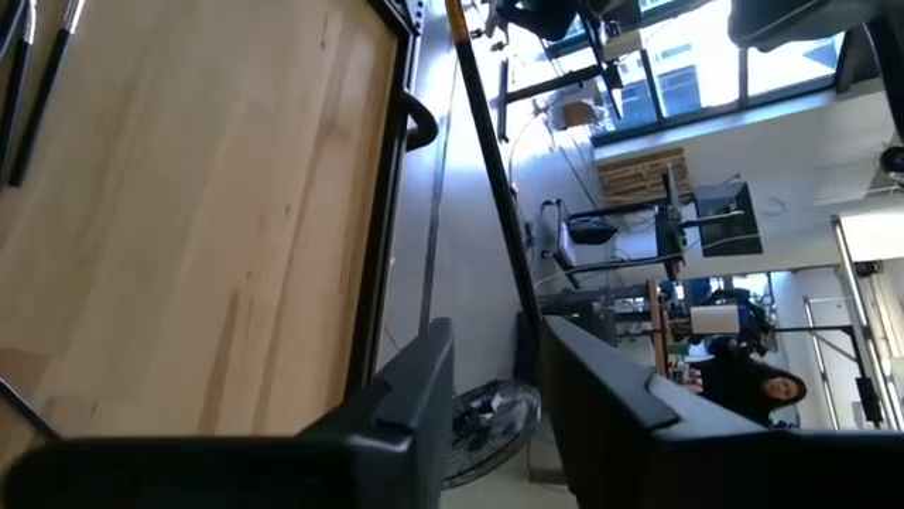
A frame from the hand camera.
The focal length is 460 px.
- How far are you from the dark handle at (61, 44)? Measure from the fingertips. Report lengths in m. Answer in JSON.
- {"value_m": 0.337}
